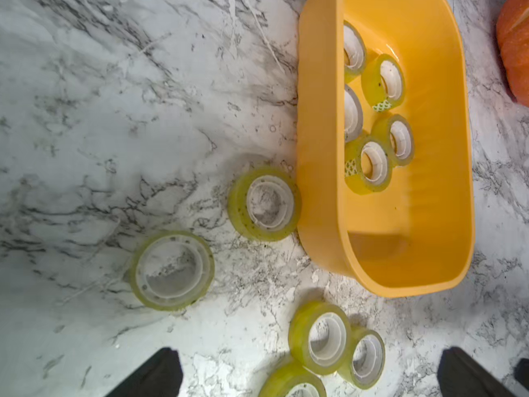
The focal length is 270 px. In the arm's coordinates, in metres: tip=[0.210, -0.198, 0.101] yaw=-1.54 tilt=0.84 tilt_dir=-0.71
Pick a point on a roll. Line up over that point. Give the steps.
Roll: at (265, 199)
Going straight down, the gripper lands at: (215, 308)
Offset right in the image ≈ 0.028 m
Offset up in the image ≈ 0.064 m
Image right, in the arm's axes = (cos(yaw), sin(yaw)) = (cos(-1.54), sin(-1.54)) = (0.031, -1.000)
Image up, in the arm's axes = (-sin(yaw), cos(yaw)) = (1.000, 0.031)
Move = offset right × image right + offset up × image up = 0.028 × (0.031, -1.000) + 0.064 × (1.000, 0.031) = (0.065, -0.026) m
Target = tip + move = (0.210, -0.198) + (0.065, -0.026) = (0.275, -0.224) m
Distance to move = √(0.065² + (-0.026)²) = 0.070 m
Already lined up (within 0.02 m)? 0.070 ≥ 0.02, so no
